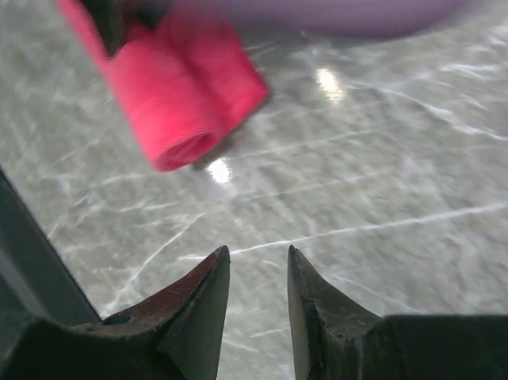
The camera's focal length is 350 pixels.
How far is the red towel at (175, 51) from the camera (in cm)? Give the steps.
Actual span ≈ 10.2 cm
Edge pixels: (112, 88), (226, 22)
Span in pixels = sqrt((226 - 112)^2 + (88 - 22)^2) = 132 px
Distance = focal length * actual span / span in pixels = 350 * 10.2 / 132 = 27.0 cm
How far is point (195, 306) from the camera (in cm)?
8.9
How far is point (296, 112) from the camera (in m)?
0.276
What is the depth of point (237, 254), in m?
0.301
